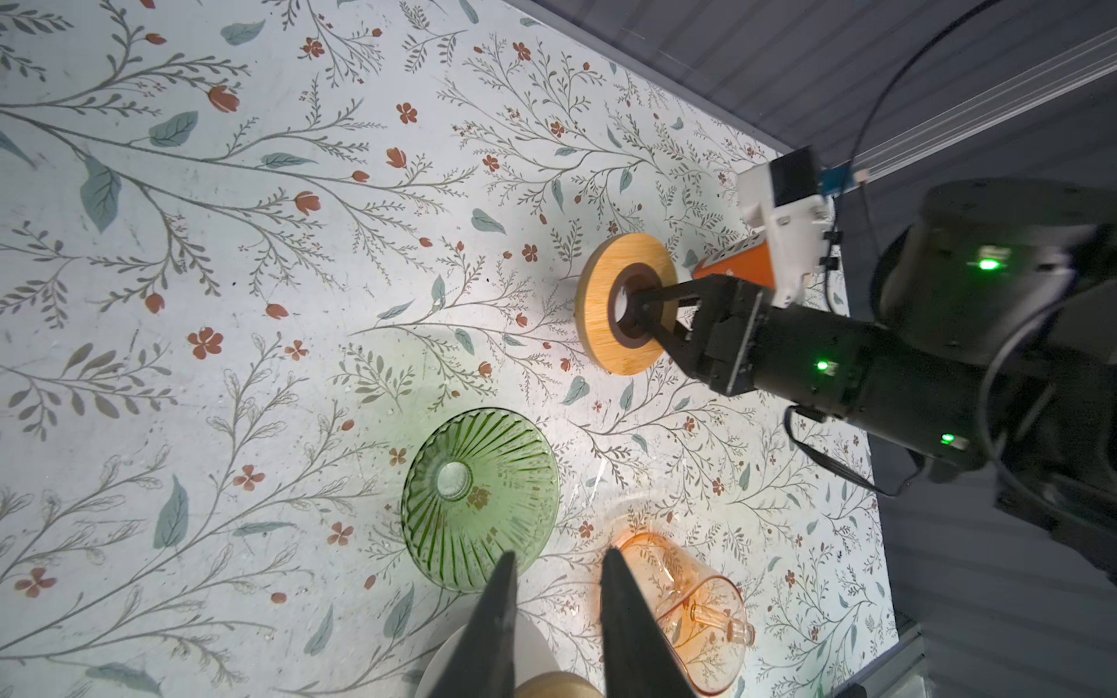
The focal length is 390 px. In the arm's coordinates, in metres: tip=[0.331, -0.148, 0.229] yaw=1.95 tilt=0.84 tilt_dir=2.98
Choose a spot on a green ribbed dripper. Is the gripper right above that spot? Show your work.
Green ribbed dripper: pixel (479, 507)
Going straight down, the gripper lands at: (419, 502)
Gap right in the picture ≈ 0.051 m
Gap up in the picture ≈ -0.011 m
Picture right, in the arm's axes = (cos(yaw), sin(yaw)) = (cos(1.95), sin(1.95)) = (-0.370, 0.929)
Picture up, in the arm's axes = (-sin(yaw), cos(yaw)) = (-0.929, -0.370)
Move = gap right * picture right + gap up * picture up = 0.051 * (-0.370, 0.929) + (-0.011) * (-0.929, -0.370) = (-0.009, 0.051) m
Target = tip + move = (0.331, -0.148) + (-0.009, 0.051) = (0.322, -0.097) m
Distance to move = sqrt((-0.009)^2 + 0.051^2) = 0.052 m
Lined up (within 0.02 m)? 0.052 >= 0.02, so no
